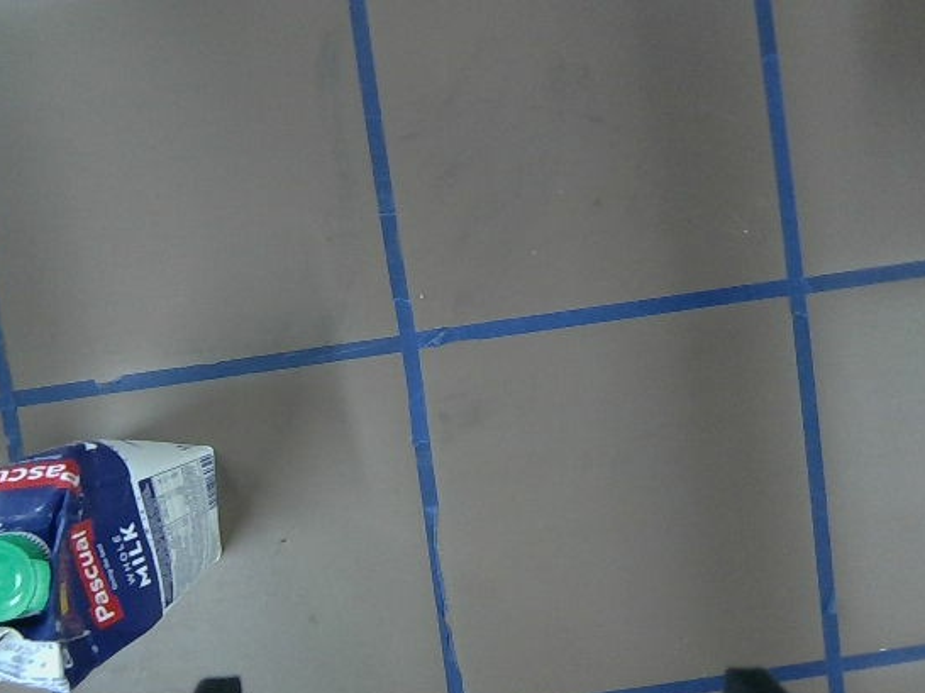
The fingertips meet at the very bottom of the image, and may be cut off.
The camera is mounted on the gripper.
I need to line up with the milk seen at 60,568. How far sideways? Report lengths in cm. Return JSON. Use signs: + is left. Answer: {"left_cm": 14.8}
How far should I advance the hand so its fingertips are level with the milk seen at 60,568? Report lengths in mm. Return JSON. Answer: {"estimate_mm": 134}
